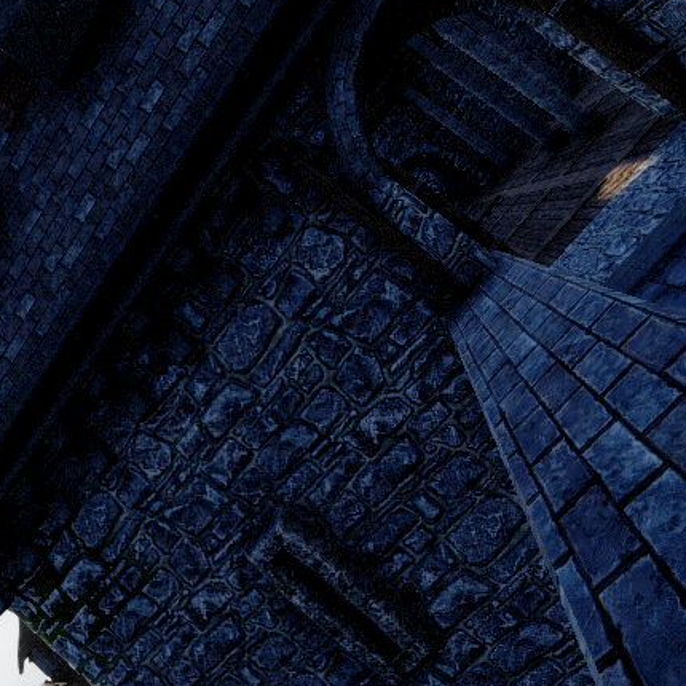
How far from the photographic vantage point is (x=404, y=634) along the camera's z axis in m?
6.60

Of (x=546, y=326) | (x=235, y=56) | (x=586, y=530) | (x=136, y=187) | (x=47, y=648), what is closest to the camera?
(x=586, y=530)

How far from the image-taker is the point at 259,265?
5.95 metres

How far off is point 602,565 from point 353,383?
4.57 metres

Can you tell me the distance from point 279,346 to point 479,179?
18.6 metres

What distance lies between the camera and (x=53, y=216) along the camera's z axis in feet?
18.3

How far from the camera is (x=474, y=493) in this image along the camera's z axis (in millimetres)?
6326

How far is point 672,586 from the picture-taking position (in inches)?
56.2

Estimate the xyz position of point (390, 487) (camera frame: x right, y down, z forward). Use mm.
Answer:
(521, 1680, 6430)

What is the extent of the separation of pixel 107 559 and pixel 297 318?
445cm

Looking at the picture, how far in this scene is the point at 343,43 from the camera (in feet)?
17.0

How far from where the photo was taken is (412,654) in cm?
665

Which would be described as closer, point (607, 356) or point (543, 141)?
point (607, 356)

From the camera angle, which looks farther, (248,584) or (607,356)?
(248,584)

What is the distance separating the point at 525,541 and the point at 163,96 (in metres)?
6.45

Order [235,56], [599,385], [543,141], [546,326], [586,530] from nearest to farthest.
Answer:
1. [586,530]
2. [599,385]
3. [546,326]
4. [235,56]
5. [543,141]

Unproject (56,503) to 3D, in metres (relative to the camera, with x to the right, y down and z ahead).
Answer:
(-3.97, 2.19, 6.95)

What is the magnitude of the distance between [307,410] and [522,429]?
3.95 meters

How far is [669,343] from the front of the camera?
2.08m

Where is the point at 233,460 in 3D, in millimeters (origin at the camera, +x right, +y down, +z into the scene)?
(-1421, 1463, 6600)

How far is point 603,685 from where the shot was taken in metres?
1.41

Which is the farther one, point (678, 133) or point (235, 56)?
point (678, 133)

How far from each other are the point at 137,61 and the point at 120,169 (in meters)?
1.19
